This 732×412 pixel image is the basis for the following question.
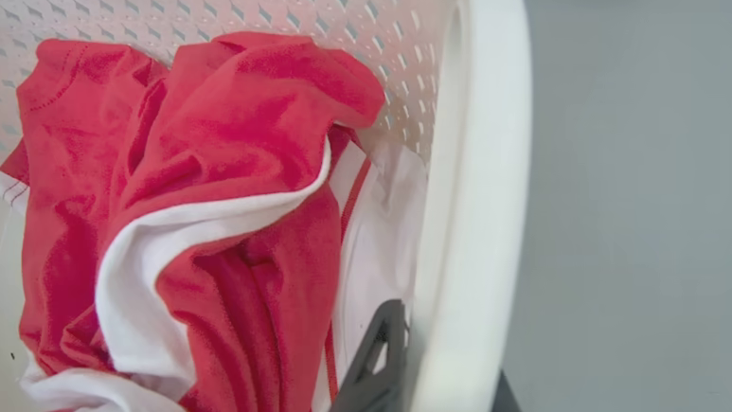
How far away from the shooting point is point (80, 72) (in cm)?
22.2

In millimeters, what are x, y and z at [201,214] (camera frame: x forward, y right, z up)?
(156, -52, -3)

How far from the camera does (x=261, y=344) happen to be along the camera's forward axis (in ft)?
0.548

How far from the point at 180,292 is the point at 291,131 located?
66mm

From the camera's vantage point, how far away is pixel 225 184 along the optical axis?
160mm

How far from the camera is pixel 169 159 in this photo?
0.547 ft

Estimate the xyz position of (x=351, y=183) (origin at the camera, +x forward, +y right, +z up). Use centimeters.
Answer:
(19.7, -0.6, 0.9)

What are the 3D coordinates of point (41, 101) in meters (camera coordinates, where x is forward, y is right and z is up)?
(0.226, -0.143, 0.045)

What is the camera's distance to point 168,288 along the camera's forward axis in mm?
156

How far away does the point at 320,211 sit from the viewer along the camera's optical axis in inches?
7.16

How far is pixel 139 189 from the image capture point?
0.166 metres

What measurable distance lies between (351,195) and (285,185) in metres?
0.036

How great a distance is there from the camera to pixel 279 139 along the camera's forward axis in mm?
172

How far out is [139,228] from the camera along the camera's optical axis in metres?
0.155
